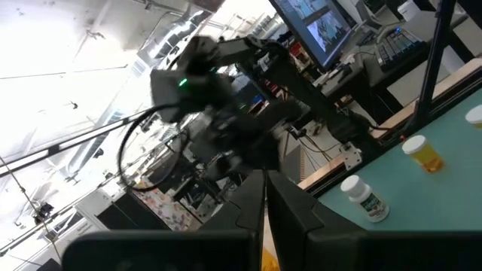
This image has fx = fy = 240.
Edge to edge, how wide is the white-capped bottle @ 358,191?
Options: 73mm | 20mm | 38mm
38mm

